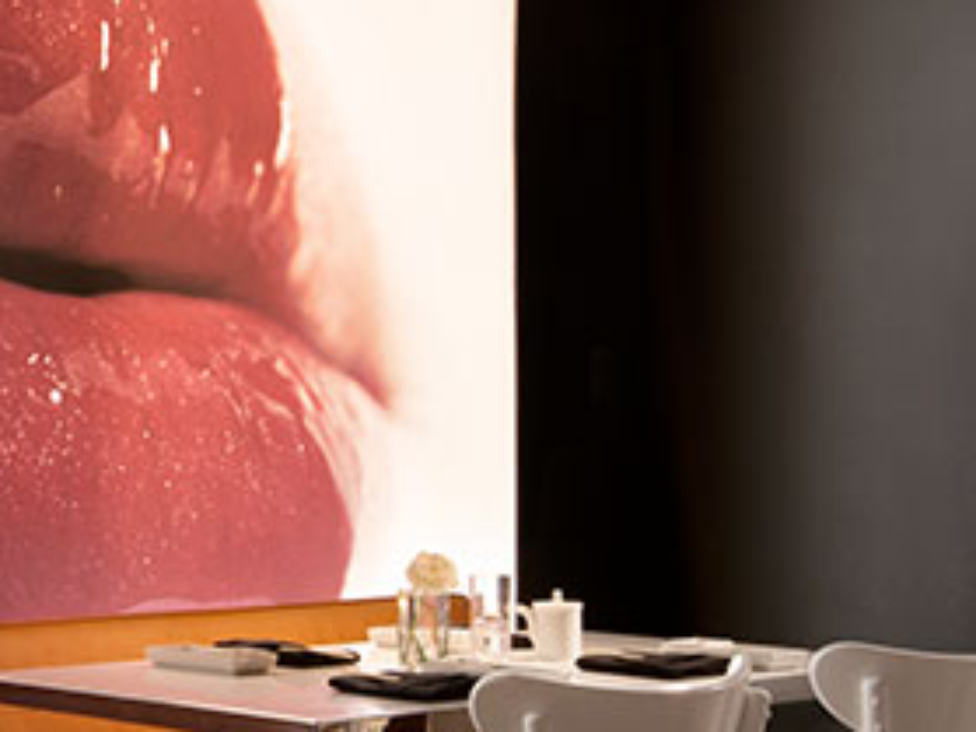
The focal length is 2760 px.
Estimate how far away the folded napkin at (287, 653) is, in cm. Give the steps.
Edge pixels: (214, 648), (353, 648)
True size ≈ 24.5 cm
Apparent size = 353 − 214 = 139 px
Distance = focal length × true size / apparent size = 2760 × 24.5 / 139 = 486.5 cm
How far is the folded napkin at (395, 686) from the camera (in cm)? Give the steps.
Edge pixels: (330, 686), (476, 686)
True size ≈ 23.0 cm
Apparent size = 476 − 330 = 146 px
Distance = focal length × true size / apparent size = 2760 × 23.0 / 146 = 434.8 cm
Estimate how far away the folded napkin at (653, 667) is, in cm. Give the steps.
Edge pixels: (576, 665), (731, 665)
True size ≈ 26.4 cm
Apparent size = 731 − 576 = 155 px
Distance = focal length × true size / apparent size = 2760 × 26.4 / 155 = 470.1 cm
